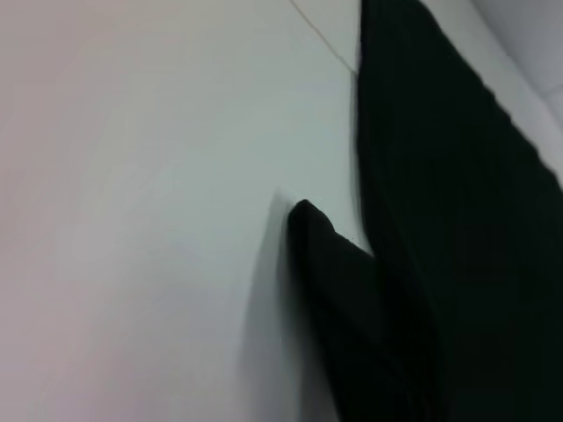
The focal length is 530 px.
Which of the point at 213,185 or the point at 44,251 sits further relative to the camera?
the point at 213,185

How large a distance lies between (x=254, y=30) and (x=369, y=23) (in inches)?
6.64

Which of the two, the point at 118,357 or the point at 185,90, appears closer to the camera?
the point at 118,357

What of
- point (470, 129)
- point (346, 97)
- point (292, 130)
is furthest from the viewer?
point (470, 129)

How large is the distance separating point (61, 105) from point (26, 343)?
0.079 metres

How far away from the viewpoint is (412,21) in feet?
1.728

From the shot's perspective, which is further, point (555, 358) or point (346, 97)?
point (555, 358)

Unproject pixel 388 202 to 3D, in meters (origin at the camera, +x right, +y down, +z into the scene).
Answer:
(0.067, -0.007, 0.317)

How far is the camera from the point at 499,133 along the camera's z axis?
591 millimetres

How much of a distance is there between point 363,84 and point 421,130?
0.239 ft

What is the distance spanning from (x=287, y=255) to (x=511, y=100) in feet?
2.140

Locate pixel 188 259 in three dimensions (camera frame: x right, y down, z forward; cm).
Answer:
(-3.1, 1.6, 18.9)

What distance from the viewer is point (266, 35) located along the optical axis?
0.996ft

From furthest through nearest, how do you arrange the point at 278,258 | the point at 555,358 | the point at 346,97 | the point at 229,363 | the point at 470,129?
the point at 470,129, the point at 555,358, the point at 346,97, the point at 278,258, the point at 229,363

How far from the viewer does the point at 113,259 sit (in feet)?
0.546

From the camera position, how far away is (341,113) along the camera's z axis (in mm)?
335

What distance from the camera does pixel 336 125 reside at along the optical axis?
0.323m

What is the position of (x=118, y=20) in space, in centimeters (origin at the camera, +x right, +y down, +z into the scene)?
(-6.2, -7.7, 21.4)

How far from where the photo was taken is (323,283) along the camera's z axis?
0.228m

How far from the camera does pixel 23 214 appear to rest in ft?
0.495

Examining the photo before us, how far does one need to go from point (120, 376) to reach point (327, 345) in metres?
0.100

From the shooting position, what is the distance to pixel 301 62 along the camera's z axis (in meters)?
0.323

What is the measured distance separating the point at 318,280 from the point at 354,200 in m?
0.086
